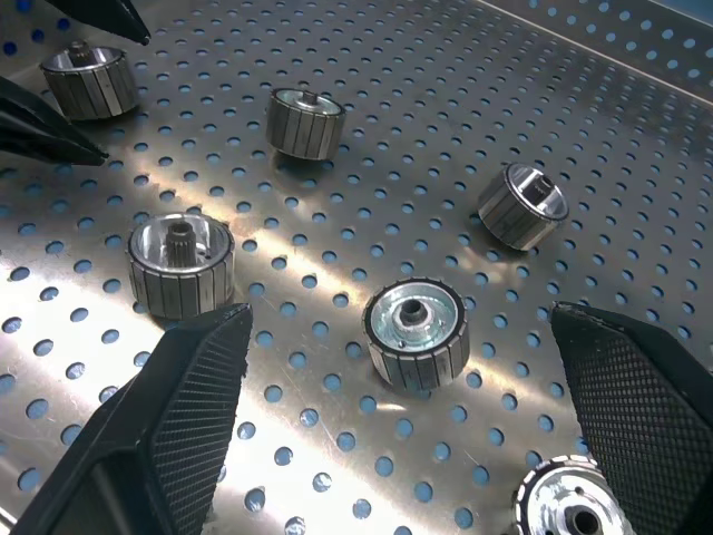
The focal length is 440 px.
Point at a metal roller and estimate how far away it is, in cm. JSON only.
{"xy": [179, 253], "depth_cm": 15.8}
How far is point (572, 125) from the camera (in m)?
0.294
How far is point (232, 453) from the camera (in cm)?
15.1
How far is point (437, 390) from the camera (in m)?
0.174
